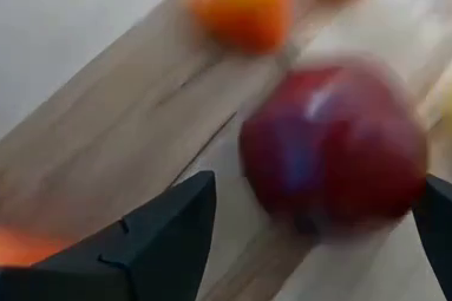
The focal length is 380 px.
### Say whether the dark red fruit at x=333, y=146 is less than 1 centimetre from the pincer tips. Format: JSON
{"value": false}

